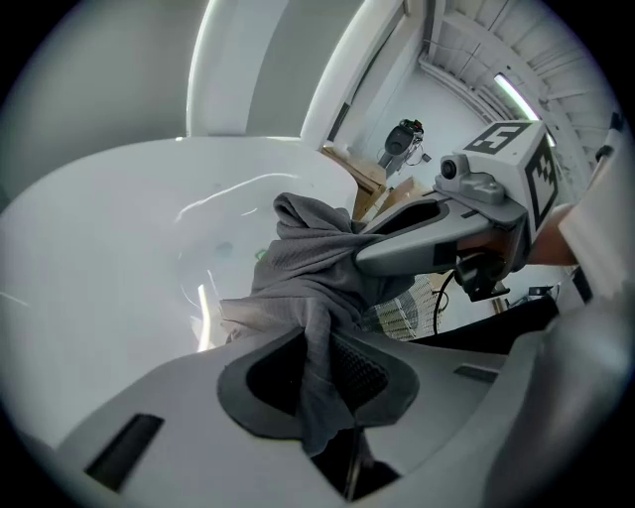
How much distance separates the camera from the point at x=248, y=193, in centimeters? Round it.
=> 74 centimeters
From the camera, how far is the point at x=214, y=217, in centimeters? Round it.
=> 62 centimeters
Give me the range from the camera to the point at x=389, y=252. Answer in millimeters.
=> 101 millimeters
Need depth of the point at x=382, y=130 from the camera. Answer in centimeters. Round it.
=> 210 centimeters
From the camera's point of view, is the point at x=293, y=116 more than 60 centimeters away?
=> yes
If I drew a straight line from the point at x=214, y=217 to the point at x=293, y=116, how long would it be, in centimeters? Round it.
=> 98 centimeters
